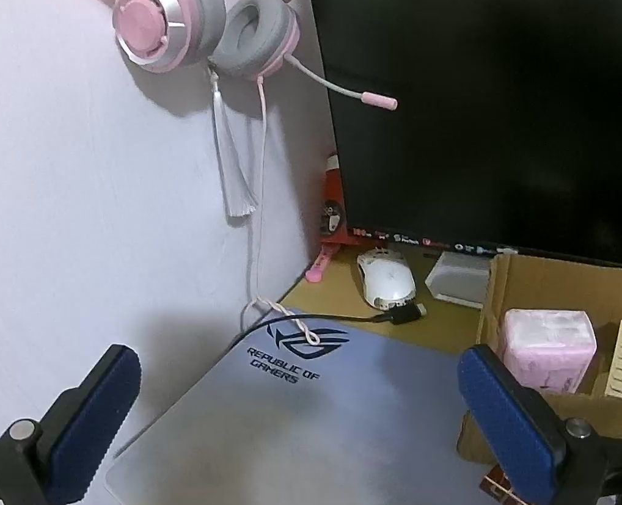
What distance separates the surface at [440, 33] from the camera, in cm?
25.0 cm, roughly.

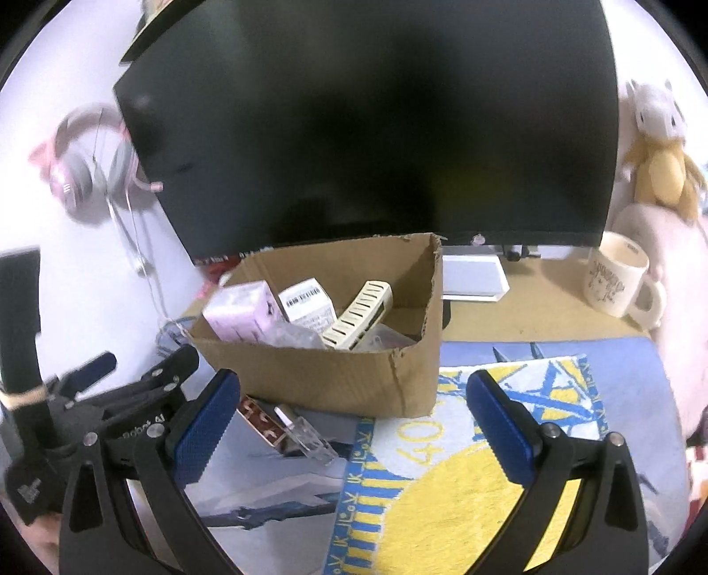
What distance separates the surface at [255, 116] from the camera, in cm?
23.0 cm, roughly.

